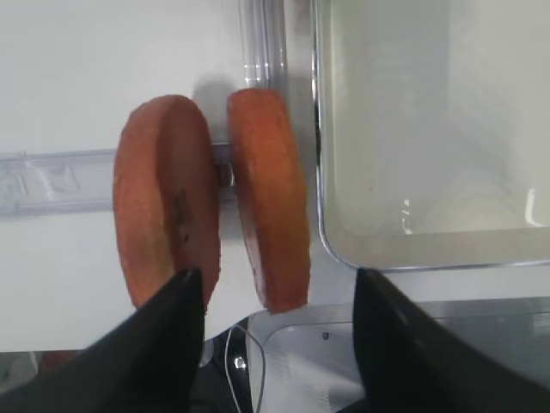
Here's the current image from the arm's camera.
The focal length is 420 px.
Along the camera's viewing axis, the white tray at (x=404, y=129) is 22.4 cm out.
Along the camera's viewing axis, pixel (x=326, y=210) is 23.6 cm out.
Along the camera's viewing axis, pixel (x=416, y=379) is 7.3 cm out.
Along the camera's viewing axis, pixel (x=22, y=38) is 21.7 cm out.
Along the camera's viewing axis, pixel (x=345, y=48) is 21.3 cm out.
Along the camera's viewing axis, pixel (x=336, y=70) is 21.6 cm out.
